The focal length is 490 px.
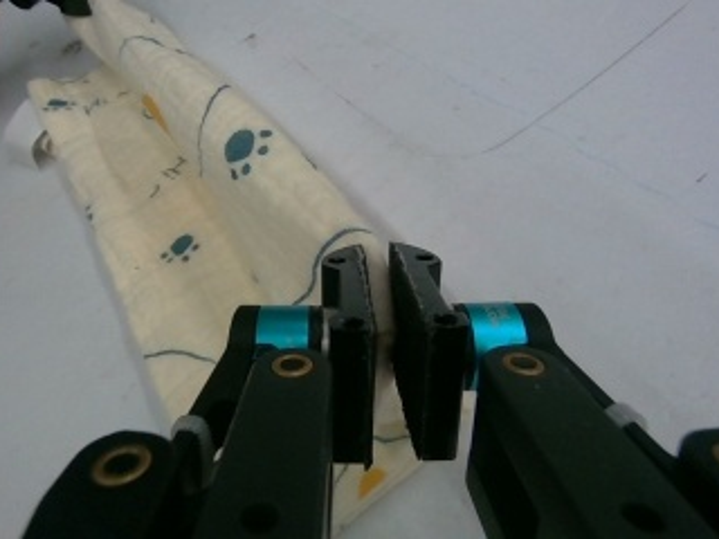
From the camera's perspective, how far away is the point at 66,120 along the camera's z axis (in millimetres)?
259

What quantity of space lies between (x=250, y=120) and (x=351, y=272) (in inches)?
4.31

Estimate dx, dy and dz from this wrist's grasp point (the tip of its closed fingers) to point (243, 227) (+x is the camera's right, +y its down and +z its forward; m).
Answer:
(-0.043, -0.022, 0.064)

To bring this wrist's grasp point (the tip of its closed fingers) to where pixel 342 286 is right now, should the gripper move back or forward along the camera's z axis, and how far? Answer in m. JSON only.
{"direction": "back", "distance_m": 0.023}

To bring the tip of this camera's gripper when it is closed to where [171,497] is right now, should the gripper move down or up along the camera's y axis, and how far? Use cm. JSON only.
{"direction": "down", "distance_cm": 1.9}

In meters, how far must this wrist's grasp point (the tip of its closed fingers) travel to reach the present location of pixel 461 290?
0.053

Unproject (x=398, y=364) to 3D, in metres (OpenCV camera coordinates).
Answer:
(0.007, 0.018, 0.095)

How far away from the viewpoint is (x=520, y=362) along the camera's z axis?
73mm

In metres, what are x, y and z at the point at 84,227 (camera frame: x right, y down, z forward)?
(-0.130, -0.020, 0.220)

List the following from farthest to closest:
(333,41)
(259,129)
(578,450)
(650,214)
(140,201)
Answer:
(333,41) > (140,201) > (259,129) > (650,214) > (578,450)

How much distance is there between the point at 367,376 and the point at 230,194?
0.120 meters

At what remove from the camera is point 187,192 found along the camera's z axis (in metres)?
0.211

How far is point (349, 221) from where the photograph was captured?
137 millimetres

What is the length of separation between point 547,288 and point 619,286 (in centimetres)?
1.9

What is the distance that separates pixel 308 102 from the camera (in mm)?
225

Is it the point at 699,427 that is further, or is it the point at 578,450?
the point at 699,427

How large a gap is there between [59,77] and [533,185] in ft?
1.008

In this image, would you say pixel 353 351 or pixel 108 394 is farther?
pixel 108 394

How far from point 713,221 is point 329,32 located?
19.0 cm

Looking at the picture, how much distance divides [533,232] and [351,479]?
0.096 metres

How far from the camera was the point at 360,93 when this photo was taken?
21.9 cm

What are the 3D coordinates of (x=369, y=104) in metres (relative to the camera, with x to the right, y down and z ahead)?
(0.004, -0.072, 0.213)

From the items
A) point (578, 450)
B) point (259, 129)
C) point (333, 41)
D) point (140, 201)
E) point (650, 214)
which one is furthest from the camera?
point (333, 41)

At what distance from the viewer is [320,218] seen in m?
0.141

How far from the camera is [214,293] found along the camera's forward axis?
7.01 inches

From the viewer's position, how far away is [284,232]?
15.7 centimetres

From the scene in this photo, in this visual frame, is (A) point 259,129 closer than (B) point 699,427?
No
